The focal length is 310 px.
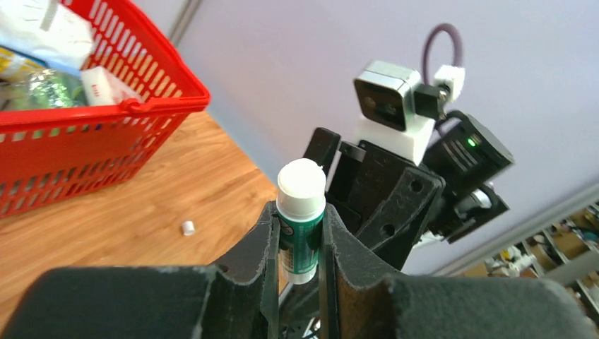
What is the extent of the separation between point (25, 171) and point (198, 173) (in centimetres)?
36.7

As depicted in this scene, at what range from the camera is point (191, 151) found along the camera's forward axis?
736 mm

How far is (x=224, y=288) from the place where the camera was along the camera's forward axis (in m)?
0.041

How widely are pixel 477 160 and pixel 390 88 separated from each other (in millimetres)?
102

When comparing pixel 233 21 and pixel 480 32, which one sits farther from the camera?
pixel 233 21

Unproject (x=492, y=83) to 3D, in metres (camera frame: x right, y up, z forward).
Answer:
(0.409, 0.194, 0.659)

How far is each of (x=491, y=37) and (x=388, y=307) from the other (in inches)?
30.32

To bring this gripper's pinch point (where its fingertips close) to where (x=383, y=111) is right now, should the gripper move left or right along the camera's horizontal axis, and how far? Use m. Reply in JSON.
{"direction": "right", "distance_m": 0.058}

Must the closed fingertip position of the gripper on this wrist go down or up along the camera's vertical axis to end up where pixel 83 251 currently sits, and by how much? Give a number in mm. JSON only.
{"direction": "down", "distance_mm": 99}

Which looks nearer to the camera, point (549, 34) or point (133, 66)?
point (133, 66)

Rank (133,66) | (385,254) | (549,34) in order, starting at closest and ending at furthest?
(385,254)
(133,66)
(549,34)

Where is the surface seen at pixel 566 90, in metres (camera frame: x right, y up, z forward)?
(0.532, 0.167, 0.615)

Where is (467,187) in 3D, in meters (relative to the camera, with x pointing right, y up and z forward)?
(0.133, -0.012, 0.250)

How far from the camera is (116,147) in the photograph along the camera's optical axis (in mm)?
428

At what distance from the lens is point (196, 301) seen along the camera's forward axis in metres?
0.034

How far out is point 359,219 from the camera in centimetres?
23.0

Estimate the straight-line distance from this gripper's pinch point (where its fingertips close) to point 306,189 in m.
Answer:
0.040

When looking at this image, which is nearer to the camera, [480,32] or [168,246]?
[168,246]

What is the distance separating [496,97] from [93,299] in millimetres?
792

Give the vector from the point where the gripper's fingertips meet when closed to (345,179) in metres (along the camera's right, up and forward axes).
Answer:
(0.034, 0.012, 0.101)

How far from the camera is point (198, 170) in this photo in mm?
711

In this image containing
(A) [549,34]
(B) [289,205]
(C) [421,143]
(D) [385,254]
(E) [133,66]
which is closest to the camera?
(B) [289,205]

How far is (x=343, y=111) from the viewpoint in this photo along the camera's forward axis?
802 mm

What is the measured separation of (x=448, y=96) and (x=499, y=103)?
583 millimetres

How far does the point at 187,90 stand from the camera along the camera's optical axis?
0.486 metres

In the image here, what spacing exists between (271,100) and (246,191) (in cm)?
27.2

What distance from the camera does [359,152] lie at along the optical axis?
0.238 m
